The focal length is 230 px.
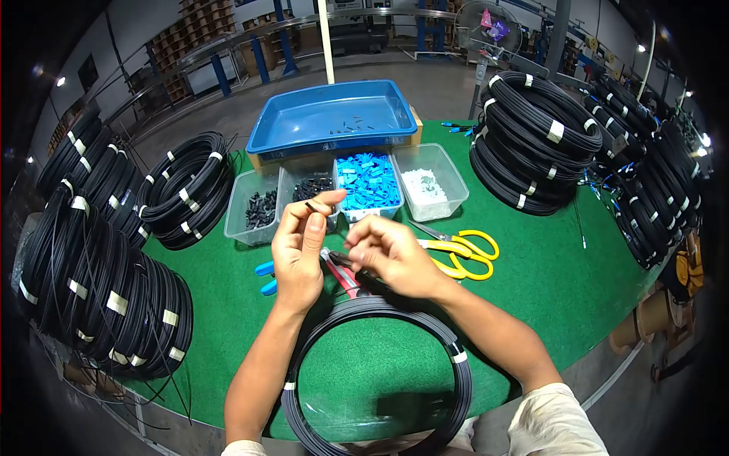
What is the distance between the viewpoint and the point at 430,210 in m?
0.450

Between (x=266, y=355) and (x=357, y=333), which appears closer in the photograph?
(x=266, y=355)

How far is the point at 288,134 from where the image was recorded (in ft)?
1.615

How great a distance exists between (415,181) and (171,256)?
0.646 metres

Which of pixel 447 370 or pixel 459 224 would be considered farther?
pixel 459 224

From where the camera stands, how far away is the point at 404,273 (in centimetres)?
24.8

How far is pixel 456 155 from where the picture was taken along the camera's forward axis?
1.833 ft

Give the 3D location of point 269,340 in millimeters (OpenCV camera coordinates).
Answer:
(-110, 131, 241)

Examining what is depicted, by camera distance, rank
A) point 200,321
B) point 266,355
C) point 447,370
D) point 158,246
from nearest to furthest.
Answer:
point 266,355 < point 447,370 < point 200,321 < point 158,246

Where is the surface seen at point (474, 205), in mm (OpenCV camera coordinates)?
(247, -55, 475)

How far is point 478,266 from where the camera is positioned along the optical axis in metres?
0.392

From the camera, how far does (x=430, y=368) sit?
0.305m

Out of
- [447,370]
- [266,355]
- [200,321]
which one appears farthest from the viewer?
[200,321]

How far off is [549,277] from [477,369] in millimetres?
240

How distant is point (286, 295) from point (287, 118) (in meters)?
0.501

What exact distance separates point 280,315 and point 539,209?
558mm

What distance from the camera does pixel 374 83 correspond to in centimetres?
54.7

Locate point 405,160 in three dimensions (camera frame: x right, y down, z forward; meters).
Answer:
(0.106, -0.171, 0.549)

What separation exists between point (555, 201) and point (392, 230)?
45.3 centimetres

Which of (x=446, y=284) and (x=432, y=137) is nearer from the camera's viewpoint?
(x=446, y=284)

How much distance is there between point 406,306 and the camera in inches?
12.79

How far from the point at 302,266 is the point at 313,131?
1.221 ft

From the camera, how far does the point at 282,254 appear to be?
0.231 metres
